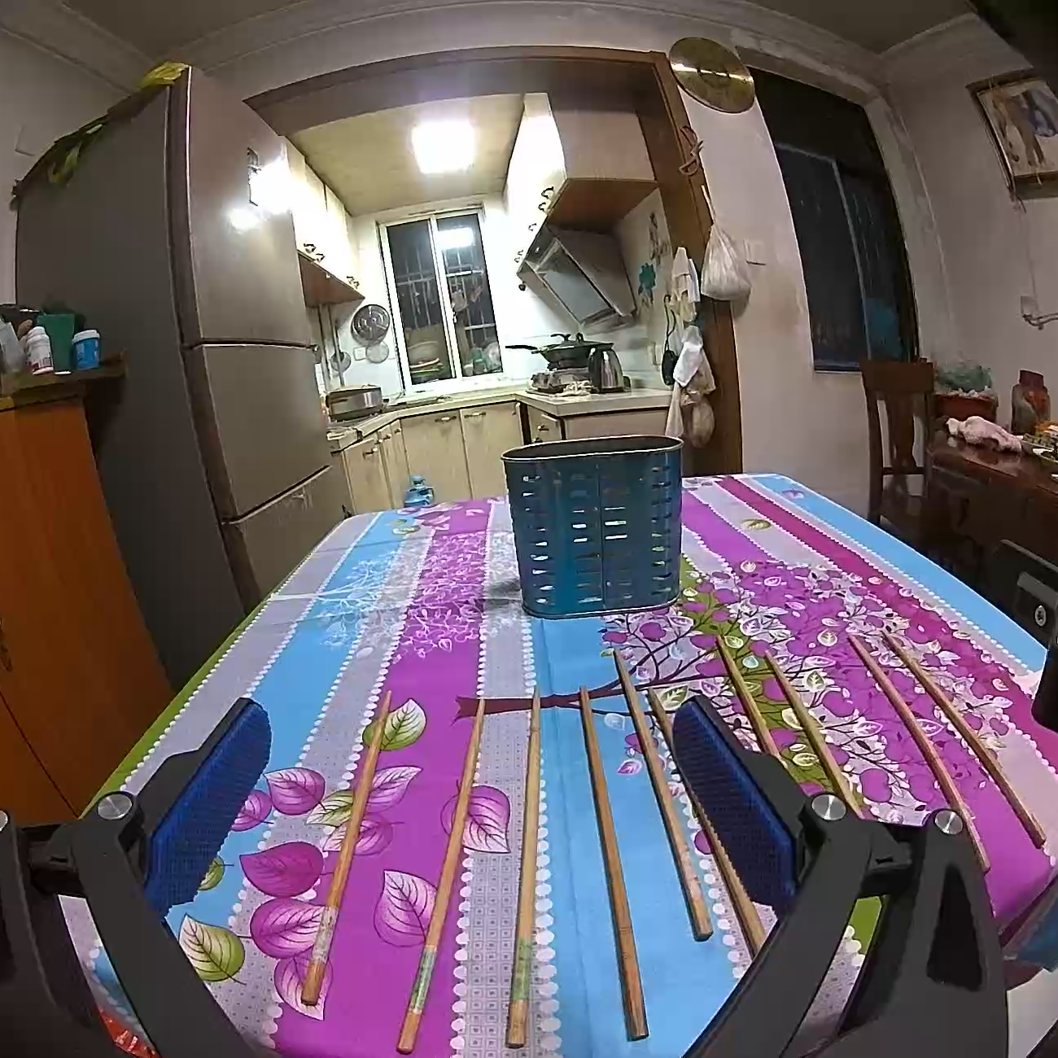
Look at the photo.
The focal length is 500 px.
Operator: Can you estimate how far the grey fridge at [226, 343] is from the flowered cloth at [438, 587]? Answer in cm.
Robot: 72.3 centimeters.
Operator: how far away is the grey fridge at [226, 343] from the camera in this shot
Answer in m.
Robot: 0.860 meters.
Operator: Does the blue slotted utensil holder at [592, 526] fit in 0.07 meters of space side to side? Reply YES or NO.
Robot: NO.
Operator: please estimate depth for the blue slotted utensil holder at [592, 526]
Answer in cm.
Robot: 40.0 centimeters.
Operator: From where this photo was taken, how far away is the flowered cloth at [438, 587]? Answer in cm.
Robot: 53.3 centimeters.
